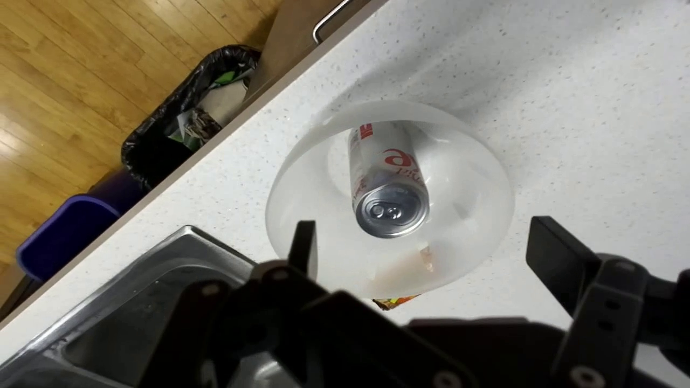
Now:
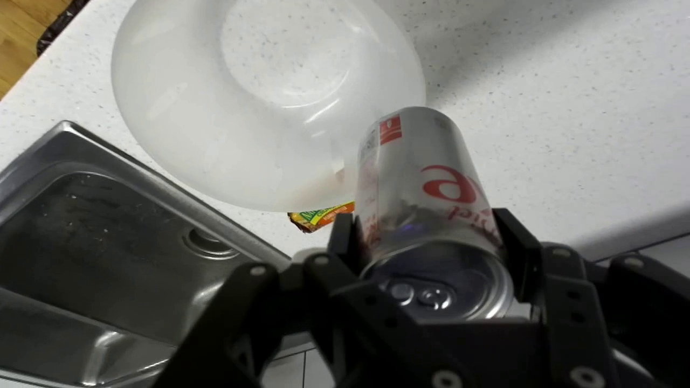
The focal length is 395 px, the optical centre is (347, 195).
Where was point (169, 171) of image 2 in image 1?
hidden
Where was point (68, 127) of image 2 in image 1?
[189, 230]
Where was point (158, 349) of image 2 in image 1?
out of view
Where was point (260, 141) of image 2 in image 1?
[354, 235]
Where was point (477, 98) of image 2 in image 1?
[541, 187]
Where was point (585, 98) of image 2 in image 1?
[637, 181]
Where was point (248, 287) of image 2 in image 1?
on the gripper
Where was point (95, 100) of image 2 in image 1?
[215, 208]
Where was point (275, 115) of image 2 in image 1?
hidden
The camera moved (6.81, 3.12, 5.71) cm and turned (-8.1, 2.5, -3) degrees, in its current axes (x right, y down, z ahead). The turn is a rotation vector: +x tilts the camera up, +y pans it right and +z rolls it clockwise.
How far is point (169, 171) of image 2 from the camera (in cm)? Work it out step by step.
Match in image 1: hidden, so can't triangulate
Depth ≈ 30.1 cm
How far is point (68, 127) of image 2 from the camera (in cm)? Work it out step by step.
Match in image 1: (189, 230)
Lens distortion: small
With the camera's turn undone = (189, 230) rotated by (8.1, -2.5, 3) degrees = (169, 165)
Disparity in x = 169 - 68 = 101 px
Pixels from centre = 169 - 347 = -178 px
Depth = (focal length * move right - pixels from centre * move ahead) / disparity = (395 * 6.81 - (-178) * 5.71) / 101 = (2689.95 - (-1016.38)) / 101 = 3706.33 / 101 = 36.7 cm
